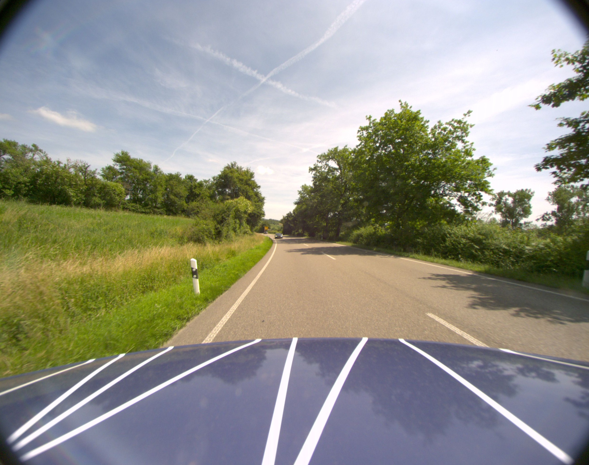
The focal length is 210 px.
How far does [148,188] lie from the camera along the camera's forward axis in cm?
3485

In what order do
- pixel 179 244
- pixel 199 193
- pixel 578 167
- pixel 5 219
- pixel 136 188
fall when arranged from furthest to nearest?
pixel 199 193 > pixel 136 188 > pixel 179 244 > pixel 5 219 > pixel 578 167

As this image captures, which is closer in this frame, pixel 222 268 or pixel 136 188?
pixel 222 268

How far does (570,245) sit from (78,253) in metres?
17.9

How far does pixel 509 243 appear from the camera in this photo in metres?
9.24

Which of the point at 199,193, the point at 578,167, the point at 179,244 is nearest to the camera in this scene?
the point at 578,167

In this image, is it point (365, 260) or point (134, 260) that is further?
point (365, 260)

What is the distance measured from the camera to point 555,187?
8.15 metres

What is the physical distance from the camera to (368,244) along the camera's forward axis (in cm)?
2226

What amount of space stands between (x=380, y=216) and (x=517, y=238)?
975 centimetres

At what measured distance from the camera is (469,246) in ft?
35.4

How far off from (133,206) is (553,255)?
147 feet

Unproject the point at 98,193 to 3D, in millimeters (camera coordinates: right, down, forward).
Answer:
(-25926, -5486, 27183)

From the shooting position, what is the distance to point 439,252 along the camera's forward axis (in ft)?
41.8

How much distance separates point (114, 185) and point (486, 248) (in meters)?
39.5

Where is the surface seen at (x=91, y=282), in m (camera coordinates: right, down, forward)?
(-4.57, 1.07, 4.63)

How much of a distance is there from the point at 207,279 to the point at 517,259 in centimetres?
1249

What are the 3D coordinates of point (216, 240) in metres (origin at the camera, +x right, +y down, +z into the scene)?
(-7.10, 0.52, 18.54)

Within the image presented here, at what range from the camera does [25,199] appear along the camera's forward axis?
20006 millimetres

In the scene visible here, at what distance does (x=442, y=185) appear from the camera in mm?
16306

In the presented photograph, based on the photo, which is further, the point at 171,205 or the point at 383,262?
the point at 171,205

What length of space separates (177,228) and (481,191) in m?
23.3

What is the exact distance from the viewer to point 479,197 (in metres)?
15.4
